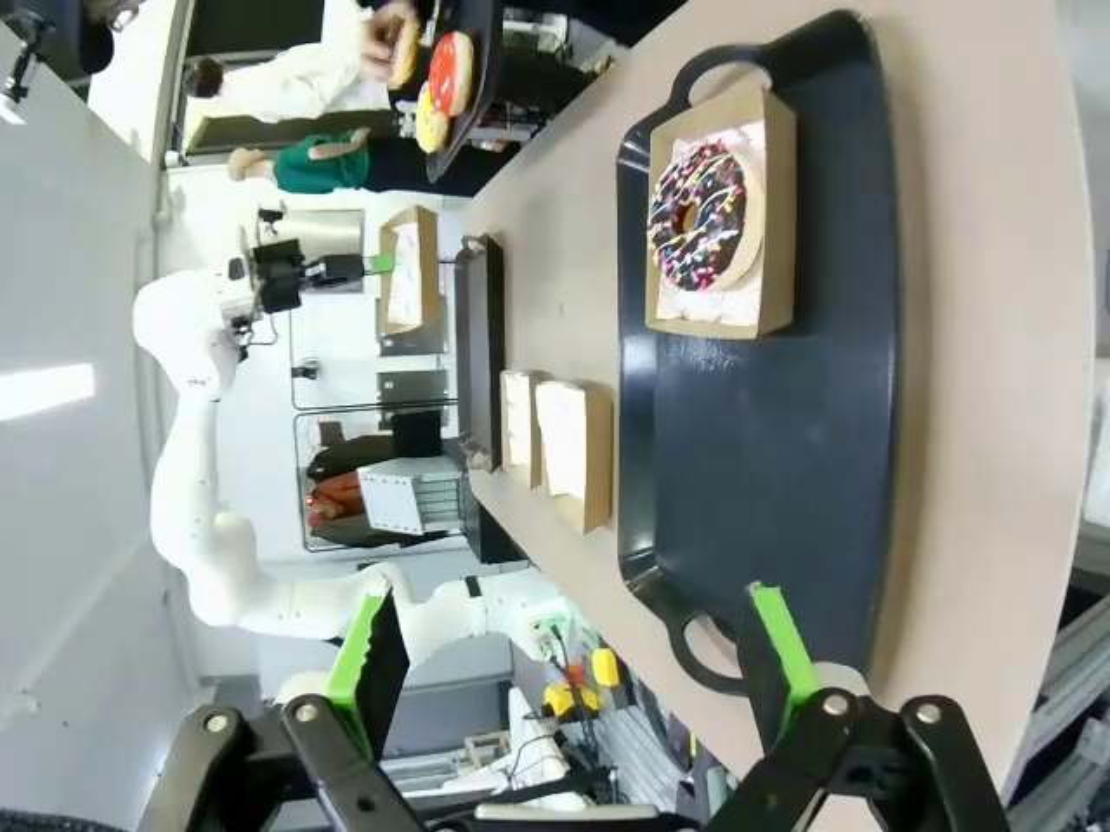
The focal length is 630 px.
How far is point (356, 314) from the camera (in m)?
4.20
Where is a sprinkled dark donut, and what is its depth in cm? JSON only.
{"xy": [703, 181], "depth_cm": 34.8}
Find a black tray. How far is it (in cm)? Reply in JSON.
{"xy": [757, 442], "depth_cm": 38.8}
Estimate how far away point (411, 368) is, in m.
4.37
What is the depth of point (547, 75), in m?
2.32
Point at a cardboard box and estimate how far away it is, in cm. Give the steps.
Location: (422, 302)
Endpoints: (410, 208), (410, 330)
Apparent size = 330 - 208 = 122 px
Real size ≈ 14.4 cm
Depth = focal length * real size / apparent size = 630 * 14.4 / 122 = 74.4 cm
